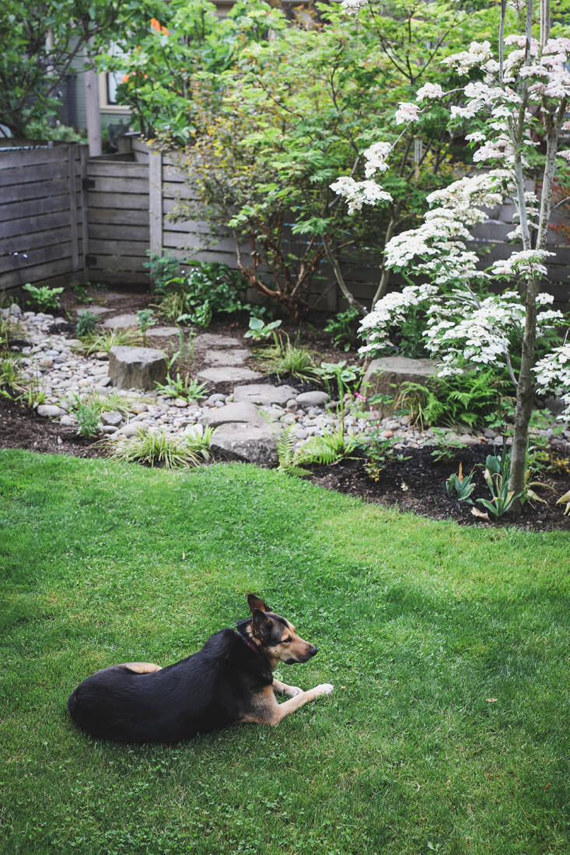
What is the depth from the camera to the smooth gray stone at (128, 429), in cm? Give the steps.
Edge pixels: (114, 432), (145, 426)
True size across the view ~ 26.1 cm
Size in pixels = sqrt((145 - 114)**2 + (432 - 426)**2) = 32 px
Focal length ~ 740 px
Depth = focal length * true size / size in pixels = 740 * 26.1 / 32 = 603.6 cm
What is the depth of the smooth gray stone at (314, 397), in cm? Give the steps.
Edge pixels: (295, 399), (330, 397)
True size across the view ~ 32.7 cm
Size in pixels = sqrt((330 - 295)**2 + (399 - 397)**2) = 35 px
Depth = focal length * true size / size in pixels = 740 * 32.7 / 35 = 691.4 cm
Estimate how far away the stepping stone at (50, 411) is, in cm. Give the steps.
Edge pixels: (36, 409), (65, 412)
True size across the view ~ 25.9 cm
Size in pixels = sqrt((65 - 36)**2 + (412 - 409)**2) = 29 px
Depth = focal length * true size / size in pixels = 740 * 25.9 / 29 = 660.9 cm
